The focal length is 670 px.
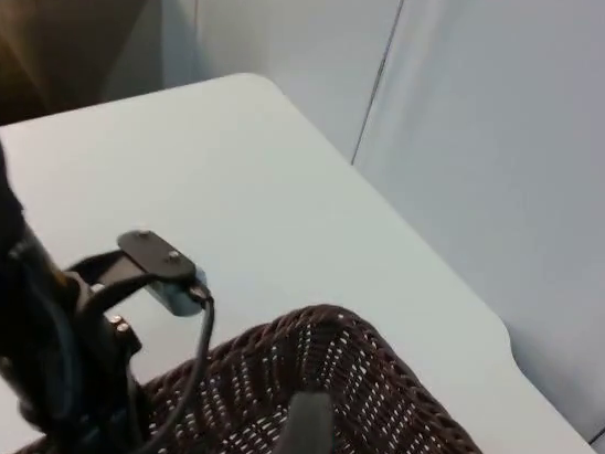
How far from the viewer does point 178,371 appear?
46.5 cm

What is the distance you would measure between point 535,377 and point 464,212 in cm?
18.8

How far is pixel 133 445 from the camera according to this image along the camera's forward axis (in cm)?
39.5

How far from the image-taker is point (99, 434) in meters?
0.373

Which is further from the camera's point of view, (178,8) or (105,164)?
(178,8)

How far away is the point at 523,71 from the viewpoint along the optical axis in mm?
607

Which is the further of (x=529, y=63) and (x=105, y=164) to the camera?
(x=105, y=164)

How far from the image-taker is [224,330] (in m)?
0.640

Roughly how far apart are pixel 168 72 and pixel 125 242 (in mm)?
868

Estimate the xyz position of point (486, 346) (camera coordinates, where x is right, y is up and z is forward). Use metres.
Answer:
(0.188, -0.122, 0.691)

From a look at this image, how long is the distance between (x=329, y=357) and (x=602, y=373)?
0.274 meters

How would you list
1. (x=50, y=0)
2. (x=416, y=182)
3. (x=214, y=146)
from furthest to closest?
(x=50, y=0), (x=214, y=146), (x=416, y=182)

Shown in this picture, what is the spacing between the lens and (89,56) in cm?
154.8

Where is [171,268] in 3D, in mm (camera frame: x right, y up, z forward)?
(-77, -25, 392)

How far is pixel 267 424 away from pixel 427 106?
37.3 cm

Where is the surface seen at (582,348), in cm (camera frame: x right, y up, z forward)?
(26.6, -11.6, 64.6)

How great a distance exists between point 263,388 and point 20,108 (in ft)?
5.250

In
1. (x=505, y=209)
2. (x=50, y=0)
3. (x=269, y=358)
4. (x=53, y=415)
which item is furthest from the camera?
(x=50, y=0)

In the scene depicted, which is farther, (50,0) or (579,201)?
(50,0)

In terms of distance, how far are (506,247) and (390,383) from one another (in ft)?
0.781

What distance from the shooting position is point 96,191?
0.735m

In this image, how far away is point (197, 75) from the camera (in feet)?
3.731

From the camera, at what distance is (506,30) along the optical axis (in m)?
0.611
